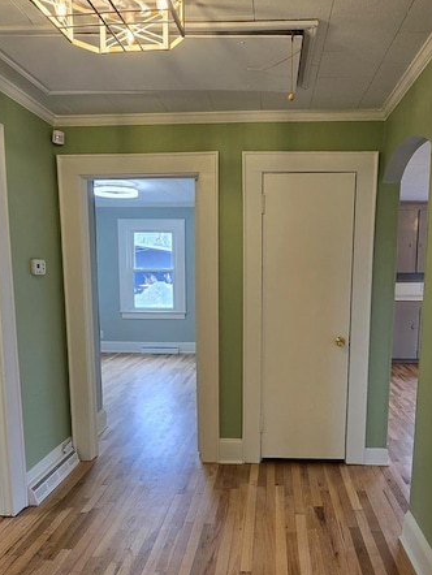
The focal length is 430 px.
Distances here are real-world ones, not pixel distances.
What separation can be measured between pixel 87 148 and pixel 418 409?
8.81 feet

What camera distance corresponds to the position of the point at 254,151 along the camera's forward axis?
9.87 feet

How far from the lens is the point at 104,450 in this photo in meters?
3.46

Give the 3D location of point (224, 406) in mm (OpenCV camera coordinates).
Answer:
(78, 903, 3109)

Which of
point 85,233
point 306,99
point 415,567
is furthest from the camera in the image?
point 85,233

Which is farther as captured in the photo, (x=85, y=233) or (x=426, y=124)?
(x=85, y=233)

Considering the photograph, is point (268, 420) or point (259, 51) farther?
point (268, 420)

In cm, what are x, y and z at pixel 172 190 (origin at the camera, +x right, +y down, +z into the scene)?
(-56, -128, 627)

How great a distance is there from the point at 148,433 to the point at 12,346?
167cm

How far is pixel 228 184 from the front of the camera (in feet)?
9.98

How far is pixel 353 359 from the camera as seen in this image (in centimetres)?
294

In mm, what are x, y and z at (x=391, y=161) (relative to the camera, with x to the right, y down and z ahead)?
(1108, -760, 2692)

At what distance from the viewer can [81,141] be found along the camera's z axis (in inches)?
125

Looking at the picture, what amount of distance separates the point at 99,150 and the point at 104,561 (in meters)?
2.53

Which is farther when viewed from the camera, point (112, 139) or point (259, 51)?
point (112, 139)

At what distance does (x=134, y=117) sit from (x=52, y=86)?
56cm

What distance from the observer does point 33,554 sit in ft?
7.06

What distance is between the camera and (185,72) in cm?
239

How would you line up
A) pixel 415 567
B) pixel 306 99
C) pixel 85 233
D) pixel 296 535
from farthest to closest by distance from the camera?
pixel 85 233, pixel 306 99, pixel 296 535, pixel 415 567

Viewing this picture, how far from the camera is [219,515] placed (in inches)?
94.9

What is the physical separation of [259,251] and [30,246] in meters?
1.46

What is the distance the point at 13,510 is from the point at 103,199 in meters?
5.22

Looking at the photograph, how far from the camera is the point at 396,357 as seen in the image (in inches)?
252
